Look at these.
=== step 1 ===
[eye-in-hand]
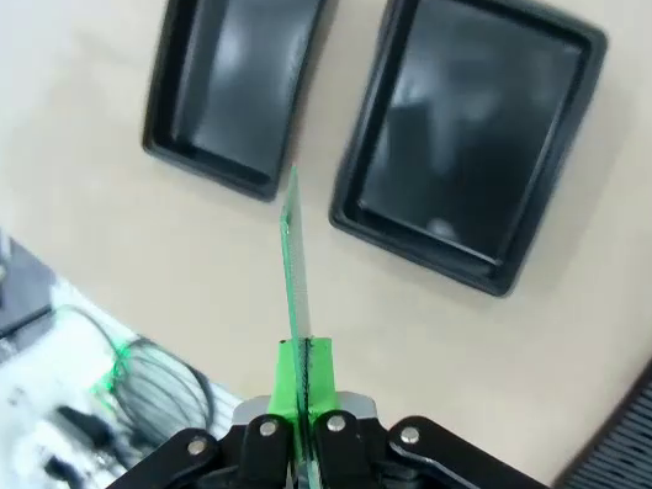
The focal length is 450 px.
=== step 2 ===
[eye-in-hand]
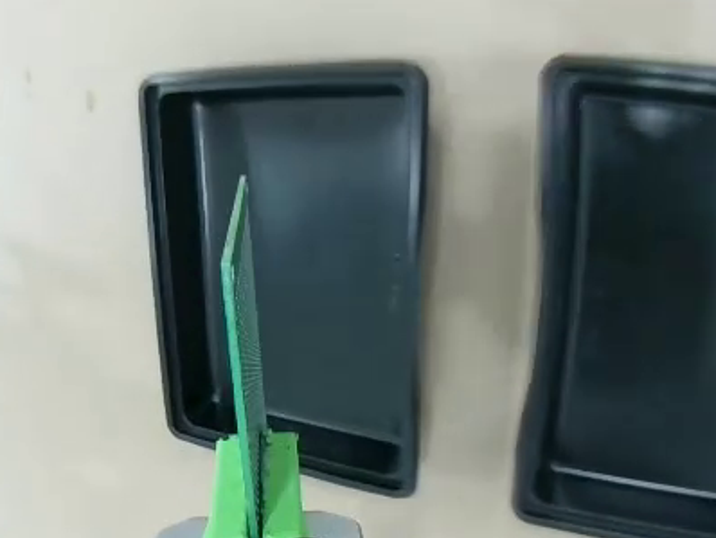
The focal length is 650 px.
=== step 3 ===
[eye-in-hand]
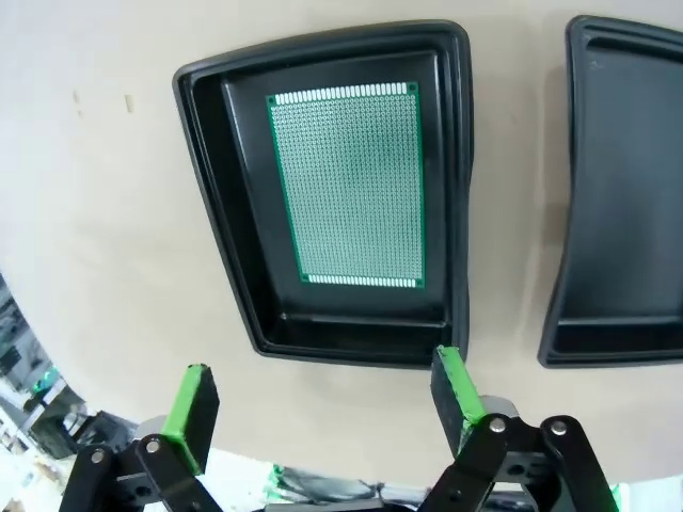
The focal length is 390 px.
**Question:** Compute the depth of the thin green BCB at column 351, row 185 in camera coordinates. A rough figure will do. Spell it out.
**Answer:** Two hundred six millimetres.

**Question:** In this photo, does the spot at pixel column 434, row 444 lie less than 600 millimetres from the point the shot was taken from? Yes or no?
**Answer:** Yes.

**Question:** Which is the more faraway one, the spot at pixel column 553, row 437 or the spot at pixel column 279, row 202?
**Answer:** The spot at pixel column 279, row 202.

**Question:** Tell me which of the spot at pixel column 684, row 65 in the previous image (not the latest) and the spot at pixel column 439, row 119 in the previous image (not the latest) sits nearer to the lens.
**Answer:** The spot at pixel column 684, row 65 in the previous image (not the latest).

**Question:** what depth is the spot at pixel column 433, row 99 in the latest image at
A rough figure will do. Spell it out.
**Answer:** One hundred sixty-nine millimetres.

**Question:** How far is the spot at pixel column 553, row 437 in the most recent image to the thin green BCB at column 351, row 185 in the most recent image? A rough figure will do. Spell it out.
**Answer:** One hundred fifty-nine millimetres.

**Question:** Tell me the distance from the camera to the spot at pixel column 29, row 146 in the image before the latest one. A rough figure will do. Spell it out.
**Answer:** Three hundred sixty-six millimetres.

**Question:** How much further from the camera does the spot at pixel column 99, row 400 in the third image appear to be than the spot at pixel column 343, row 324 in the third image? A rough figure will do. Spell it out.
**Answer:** Two hundred fourteen millimetres.

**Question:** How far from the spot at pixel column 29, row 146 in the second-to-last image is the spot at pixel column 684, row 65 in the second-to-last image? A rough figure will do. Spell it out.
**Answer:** Three hundred fifty-eight millimetres.

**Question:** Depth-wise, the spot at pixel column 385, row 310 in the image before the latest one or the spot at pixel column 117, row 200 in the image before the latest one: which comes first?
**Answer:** The spot at pixel column 385, row 310 in the image before the latest one.

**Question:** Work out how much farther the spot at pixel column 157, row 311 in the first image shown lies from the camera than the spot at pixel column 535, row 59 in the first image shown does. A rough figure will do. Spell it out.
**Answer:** Two hundred ten millimetres.

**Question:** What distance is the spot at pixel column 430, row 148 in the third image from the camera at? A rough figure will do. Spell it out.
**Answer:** One hundred eighty-four millimetres.

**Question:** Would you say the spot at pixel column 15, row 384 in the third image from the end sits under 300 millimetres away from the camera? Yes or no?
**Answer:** No.

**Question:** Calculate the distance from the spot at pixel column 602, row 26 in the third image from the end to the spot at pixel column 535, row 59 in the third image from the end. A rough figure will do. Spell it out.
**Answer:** Fifty-six millimetres.

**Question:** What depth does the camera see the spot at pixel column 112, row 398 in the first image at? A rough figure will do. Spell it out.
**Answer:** Seven hundred fifty millimetres.

